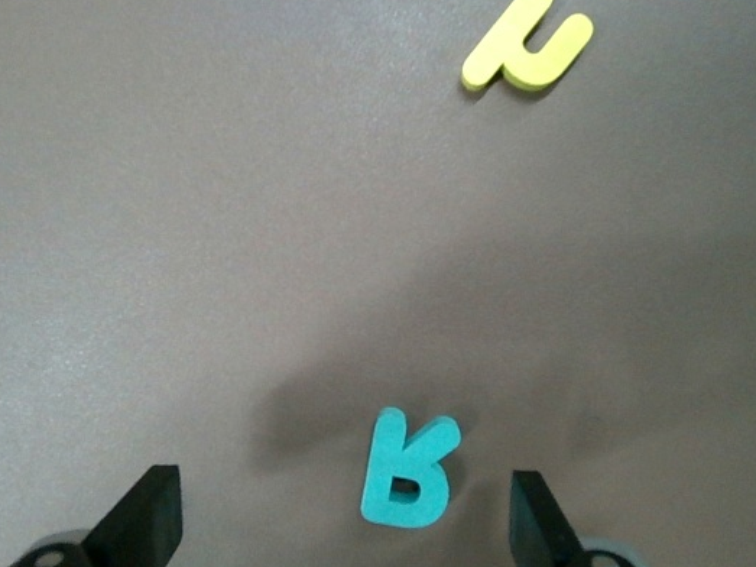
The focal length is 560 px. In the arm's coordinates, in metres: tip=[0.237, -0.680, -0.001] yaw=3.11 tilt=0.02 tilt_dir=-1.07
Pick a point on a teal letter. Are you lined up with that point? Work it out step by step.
Teal letter: pixel (408, 469)
Where the gripper would land: (348, 485)
Offset right in the image ≈ 0.019 m
Offset up in the image ≈ 0.009 m
Image right, in the arm's axes = (cos(yaw), sin(yaw)) = (cos(3.11), sin(3.11)) = (-1.000, 0.032)
Image up, in the arm's axes = (-sin(yaw), cos(yaw)) = (-0.032, -1.000)
Move = offset right × image right + offset up × image up = 0.019 × (-1.000, 0.032) + 0.009 × (-0.032, -1.000) = (-0.019, -0.008) m
New position = tip + move = (0.237, -0.680) + (-0.019, -0.008) = (0.218, -0.688) m
Distance to move = √((-0.019)² + (-0.008)²) = 0.021 m
Lined up (within 0.02 m)? 0.021 ≥ 0.02, so no
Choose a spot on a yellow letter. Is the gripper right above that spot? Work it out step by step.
Yellow letter: pixel (505, 44)
Where the gripper would land: (348, 485)
Offset right in the image ≈ 0.048 m
Offset up in the image ≈ 0.129 m
Image right, in the arm's axes = (cos(yaw), sin(yaw)) = (cos(3.11), sin(3.11)) = (-1.000, 0.032)
Image up, in the arm's axes = (-sin(yaw), cos(yaw)) = (-0.032, -1.000)
Move = offset right × image right + offset up × image up = 0.048 × (-1.000, 0.032) + 0.129 × (-0.032, -1.000) = (-0.052, -0.127) m
New position = tip + move = (0.237, -0.680) + (-0.052, -0.127) = (0.185, -0.807) m
Distance to move = √((-0.052)² + (-0.127)²) = 0.137 m
Lined up (within 0.02 m)? 0.137 ≥ 0.02, so no
